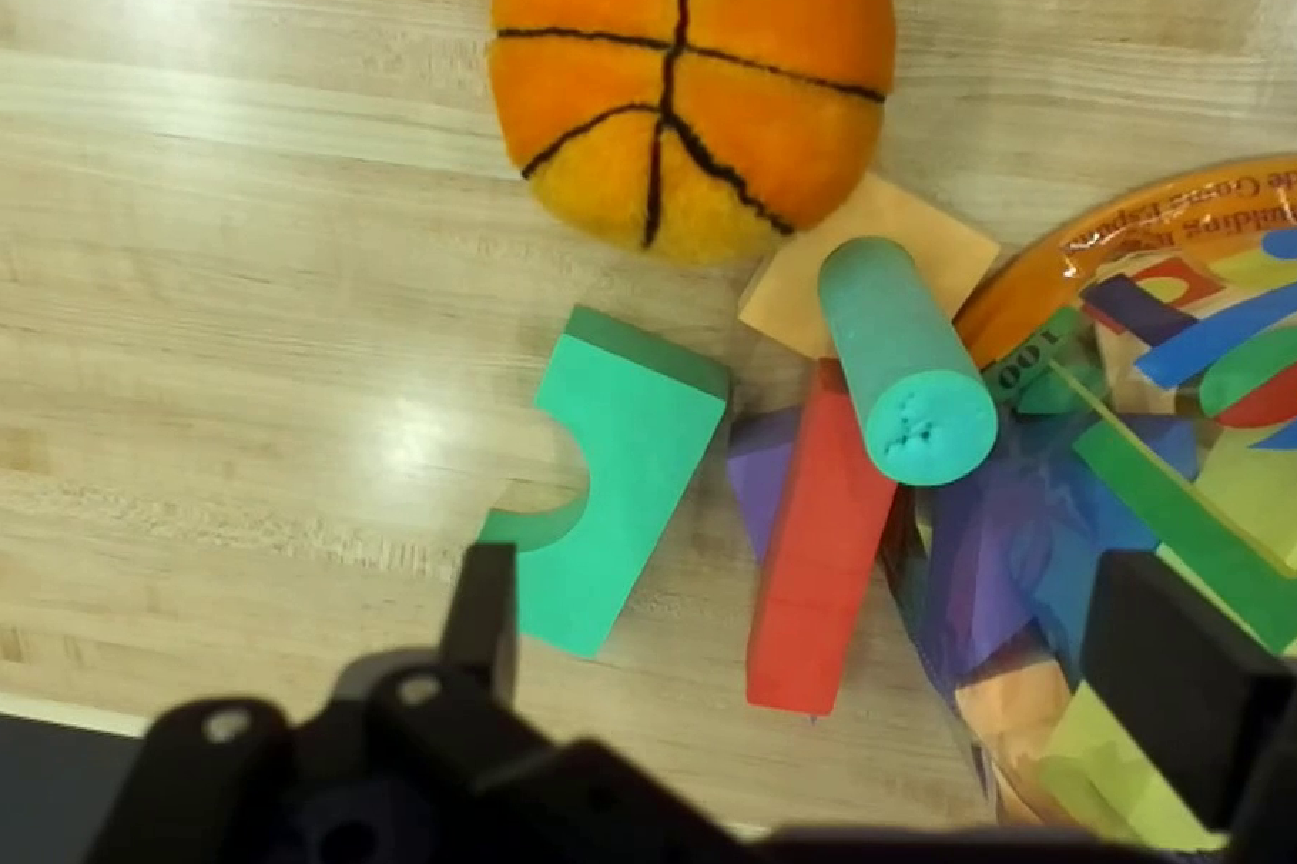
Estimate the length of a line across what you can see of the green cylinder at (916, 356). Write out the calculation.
Actual size ≈ 3.6 cm
Edges: (845, 379), (961, 342)
Size in pixels = √((961 − 845)² + (379 − 342)²) = 122 px
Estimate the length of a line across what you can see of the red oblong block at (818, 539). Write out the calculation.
Actual size ≈ 4.2 cm
Edges: (773, 527), (876, 556)
Size in pixels = √((876 − 773)² + (556 − 527)²) = 107 px
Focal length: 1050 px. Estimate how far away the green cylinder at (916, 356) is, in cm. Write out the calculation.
Distance from the camera = focal length × actual size / size in pixels = 1050 × 3.6 / 122 = 31.0 cm
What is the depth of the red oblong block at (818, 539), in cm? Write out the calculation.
Distance from the camera = focal length × actual size / size in pixels = 1050 × 4.2 / 107 = 41.2 cm
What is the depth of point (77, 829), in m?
2.110
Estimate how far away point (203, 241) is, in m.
0.469
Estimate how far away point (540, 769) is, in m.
0.093
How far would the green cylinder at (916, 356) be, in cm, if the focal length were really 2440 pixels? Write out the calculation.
Distance from the camera = focal length × actual size / size in pixels = 2440 × 3.6 / 122 = 72.0 cm
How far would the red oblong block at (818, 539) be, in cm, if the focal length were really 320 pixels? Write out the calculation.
Distance from the camera = focal length × actual size / size in pixels = 320 × 4.2 / 107 = 12.6 cm
